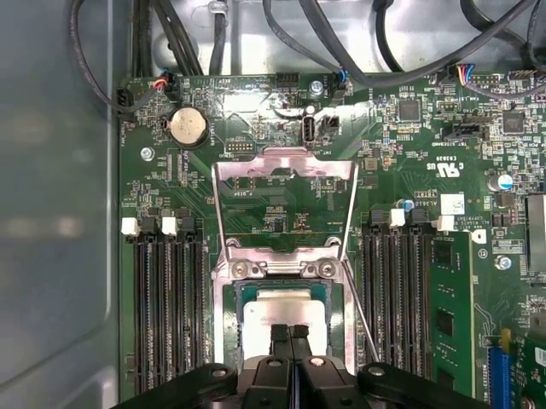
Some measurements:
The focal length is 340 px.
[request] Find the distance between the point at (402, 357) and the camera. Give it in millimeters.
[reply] 180 mm
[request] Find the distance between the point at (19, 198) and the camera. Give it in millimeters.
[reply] 117 mm
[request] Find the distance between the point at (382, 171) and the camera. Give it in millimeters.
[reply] 187 mm
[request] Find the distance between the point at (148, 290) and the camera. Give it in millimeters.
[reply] 184 mm
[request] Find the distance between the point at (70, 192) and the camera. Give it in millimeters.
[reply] 148 mm
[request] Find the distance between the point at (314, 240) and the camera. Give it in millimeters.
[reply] 185 mm
